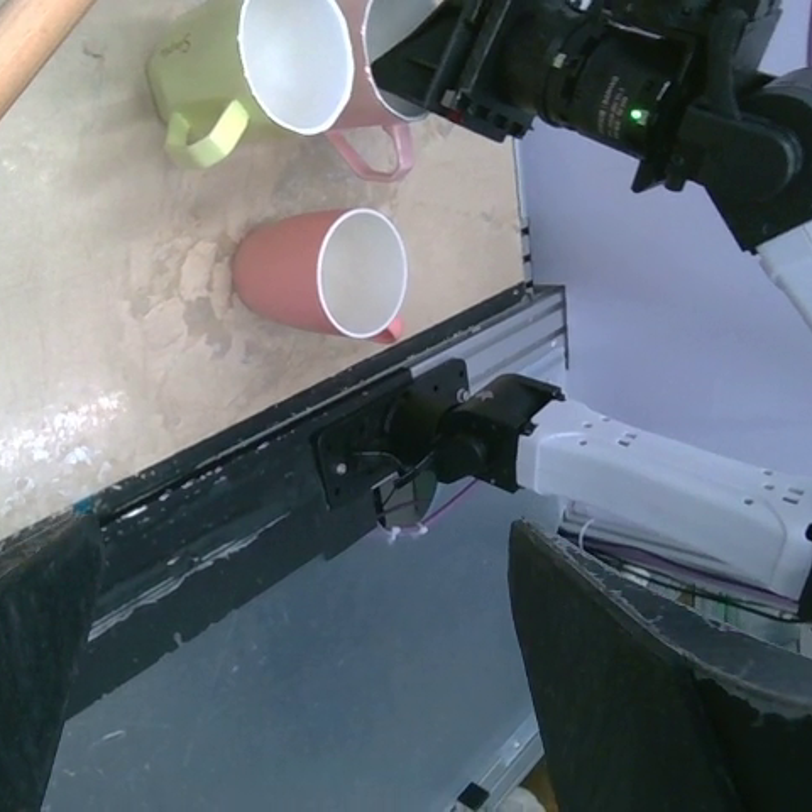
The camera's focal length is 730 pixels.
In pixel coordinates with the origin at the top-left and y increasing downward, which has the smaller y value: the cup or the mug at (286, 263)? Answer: The cup
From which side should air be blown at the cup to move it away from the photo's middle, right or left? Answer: Right
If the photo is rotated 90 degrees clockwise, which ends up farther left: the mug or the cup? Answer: The mug
